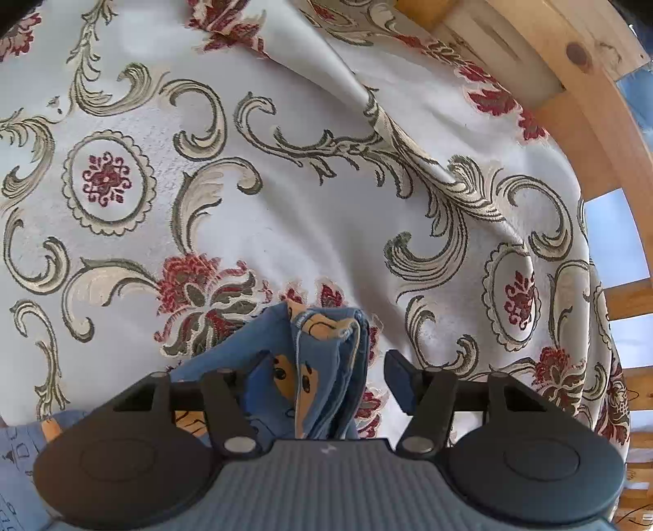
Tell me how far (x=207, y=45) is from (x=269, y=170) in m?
0.115

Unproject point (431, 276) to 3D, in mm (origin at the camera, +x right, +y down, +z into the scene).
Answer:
(61, -7, 181)

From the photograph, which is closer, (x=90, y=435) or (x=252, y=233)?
(x=90, y=435)

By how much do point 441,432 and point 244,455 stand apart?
0.148 feet

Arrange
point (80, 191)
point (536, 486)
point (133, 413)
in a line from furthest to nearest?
point (80, 191), point (133, 413), point (536, 486)

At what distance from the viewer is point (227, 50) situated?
15.4 centimetres

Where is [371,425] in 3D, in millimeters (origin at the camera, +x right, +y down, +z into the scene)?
(25, 90, 183)

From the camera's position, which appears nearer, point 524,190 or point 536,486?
point 536,486

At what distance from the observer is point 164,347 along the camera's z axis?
15.7 cm

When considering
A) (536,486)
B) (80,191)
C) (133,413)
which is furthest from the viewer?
(80,191)

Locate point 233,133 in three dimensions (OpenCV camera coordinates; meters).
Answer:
(-0.065, -0.100, 0.172)

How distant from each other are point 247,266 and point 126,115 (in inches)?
5.69

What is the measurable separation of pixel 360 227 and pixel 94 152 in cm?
19.1

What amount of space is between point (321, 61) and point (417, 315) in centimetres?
16.2

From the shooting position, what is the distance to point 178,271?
165mm

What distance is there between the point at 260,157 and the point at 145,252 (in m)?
0.094

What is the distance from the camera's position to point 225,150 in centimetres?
17.3

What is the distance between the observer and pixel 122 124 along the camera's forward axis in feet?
0.490

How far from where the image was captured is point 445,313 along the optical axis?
179 millimetres

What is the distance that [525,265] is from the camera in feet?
0.531

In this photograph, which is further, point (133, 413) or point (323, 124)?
point (323, 124)

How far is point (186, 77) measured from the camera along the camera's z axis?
156 mm

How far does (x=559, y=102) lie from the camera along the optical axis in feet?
0.641
